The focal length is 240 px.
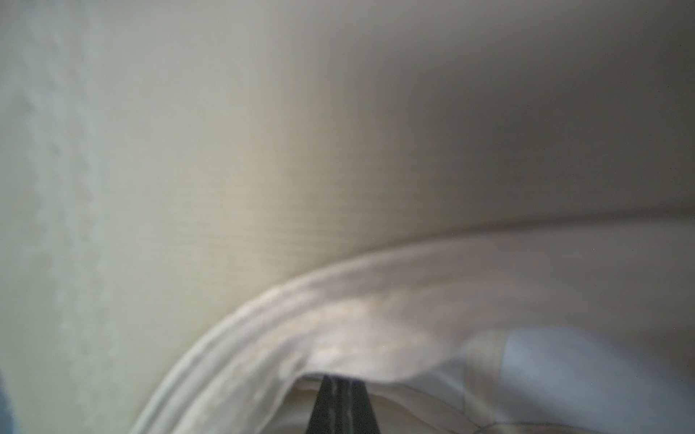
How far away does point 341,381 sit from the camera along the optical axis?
0.08 meters

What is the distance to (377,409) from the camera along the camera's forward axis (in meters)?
0.13

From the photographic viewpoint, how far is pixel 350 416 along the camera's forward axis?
6.8 centimetres

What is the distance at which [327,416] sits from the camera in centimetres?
6.7

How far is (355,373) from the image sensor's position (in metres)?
0.13

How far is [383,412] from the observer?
5.07 inches

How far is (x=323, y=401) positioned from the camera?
0.07 m
